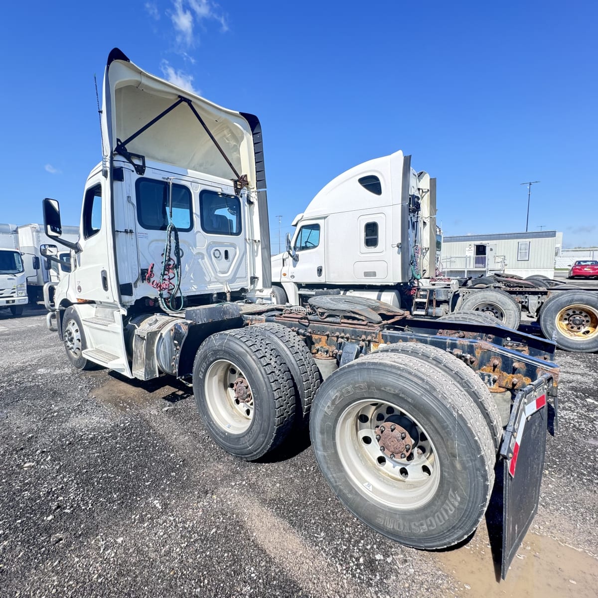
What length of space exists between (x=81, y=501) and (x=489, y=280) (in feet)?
28.5

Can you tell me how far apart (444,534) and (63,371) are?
646 centimetres

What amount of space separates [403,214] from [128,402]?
629cm

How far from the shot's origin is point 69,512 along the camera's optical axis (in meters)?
2.56

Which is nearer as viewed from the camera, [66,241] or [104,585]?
[104,585]

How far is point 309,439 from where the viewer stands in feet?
12.1

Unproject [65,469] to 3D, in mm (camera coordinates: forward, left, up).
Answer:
(3109, 2157, -1569)

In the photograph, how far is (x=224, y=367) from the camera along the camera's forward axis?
346 cm

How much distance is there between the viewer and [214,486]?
2832 mm

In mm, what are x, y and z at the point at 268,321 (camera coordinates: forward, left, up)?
(3887, 353, -261)

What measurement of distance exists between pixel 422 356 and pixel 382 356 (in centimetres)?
29

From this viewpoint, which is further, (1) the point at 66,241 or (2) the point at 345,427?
(1) the point at 66,241

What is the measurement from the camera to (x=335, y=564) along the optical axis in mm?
2076

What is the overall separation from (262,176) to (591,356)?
6.91m

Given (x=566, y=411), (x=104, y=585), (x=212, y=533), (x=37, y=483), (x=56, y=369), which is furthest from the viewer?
(x=56, y=369)

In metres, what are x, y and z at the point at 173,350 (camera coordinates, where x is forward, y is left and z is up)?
(4.10, 1.53, -0.62)

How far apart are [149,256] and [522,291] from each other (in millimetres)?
7485

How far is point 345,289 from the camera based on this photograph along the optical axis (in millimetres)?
8648

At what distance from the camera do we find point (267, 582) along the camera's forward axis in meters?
1.96

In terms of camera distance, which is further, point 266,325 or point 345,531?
point 266,325

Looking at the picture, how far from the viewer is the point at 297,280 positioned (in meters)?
9.32

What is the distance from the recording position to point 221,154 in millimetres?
5672

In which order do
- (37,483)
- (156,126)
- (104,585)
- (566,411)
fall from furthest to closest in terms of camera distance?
1. (156,126)
2. (566,411)
3. (37,483)
4. (104,585)
